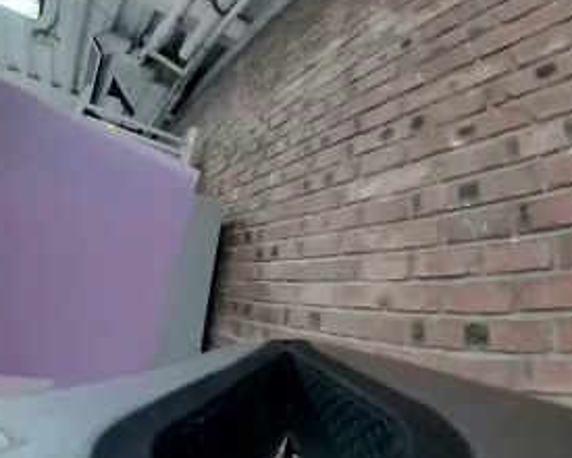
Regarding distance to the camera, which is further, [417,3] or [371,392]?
[417,3]

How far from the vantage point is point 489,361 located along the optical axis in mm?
417

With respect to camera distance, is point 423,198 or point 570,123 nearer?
point 570,123

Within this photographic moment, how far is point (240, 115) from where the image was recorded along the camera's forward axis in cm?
136.7

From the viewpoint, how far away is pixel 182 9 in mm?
1338

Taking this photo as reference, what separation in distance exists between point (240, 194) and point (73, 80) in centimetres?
270.6

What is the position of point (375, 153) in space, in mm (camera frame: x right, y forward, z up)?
(206, 687, 171)

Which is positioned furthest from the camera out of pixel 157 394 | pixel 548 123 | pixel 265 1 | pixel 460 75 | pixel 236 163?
pixel 265 1

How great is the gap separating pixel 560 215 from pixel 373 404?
48.5cm

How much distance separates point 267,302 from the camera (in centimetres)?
87.9

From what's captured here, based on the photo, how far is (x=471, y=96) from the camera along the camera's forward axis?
0.517 meters

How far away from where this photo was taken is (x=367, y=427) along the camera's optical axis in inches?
2.96

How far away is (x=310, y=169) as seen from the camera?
2.830ft

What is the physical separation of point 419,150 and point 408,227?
0.525 ft

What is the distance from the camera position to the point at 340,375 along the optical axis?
3.51 inches

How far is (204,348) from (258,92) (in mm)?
1054

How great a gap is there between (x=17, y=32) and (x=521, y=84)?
3412 millimetres

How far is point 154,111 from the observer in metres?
2.354

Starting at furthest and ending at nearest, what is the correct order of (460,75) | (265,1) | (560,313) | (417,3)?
(265,1), (417,3), (460,75), (560,313)

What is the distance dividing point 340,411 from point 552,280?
0.461 m

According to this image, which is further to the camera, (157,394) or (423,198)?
(423,198)

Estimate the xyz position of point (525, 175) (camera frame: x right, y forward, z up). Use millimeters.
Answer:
(382, 423, 75)

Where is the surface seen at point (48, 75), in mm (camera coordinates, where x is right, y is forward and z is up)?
(-2404, 2471, 1461)
